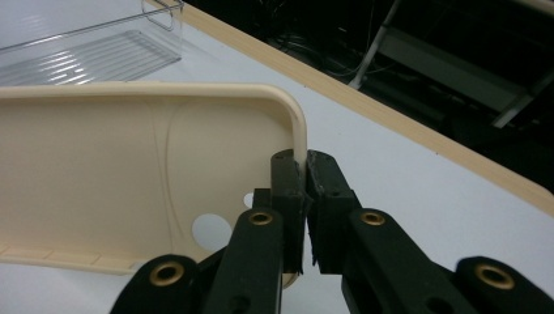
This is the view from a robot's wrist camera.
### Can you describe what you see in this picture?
My black gripper is closed around the edge of a cream plastic bin on a white table with a wood-coloured edge, with a clear ridged tray and a wire frame behind it.

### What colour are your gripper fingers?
My gripper fingers are black.

### Of the two, point column 455, row 189 and point column 417, row 17, which one is farther back? Answer in a sentence.
Point column 417, row 17 is further away.

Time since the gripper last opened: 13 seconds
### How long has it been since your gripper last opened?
It has been 13 seconds since my gripper last opened.

### Given the spot at column 131, row 177 and point column 305, row 17, return the one closer to the camera. Tell me briefly.
The spot at column 131, row 177, it seems.

### Which sits further from the lens, point column 382, row 29 or point column 143, row 67? Answer in a sentence.
Point column 382, row 29 lies farther out.

### What's the distance from my viewpoint to point column 148, row 54? Report lengths in millimetres. Tell me briefly.
Maybe 375 millimetres.

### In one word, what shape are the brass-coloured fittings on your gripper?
Round

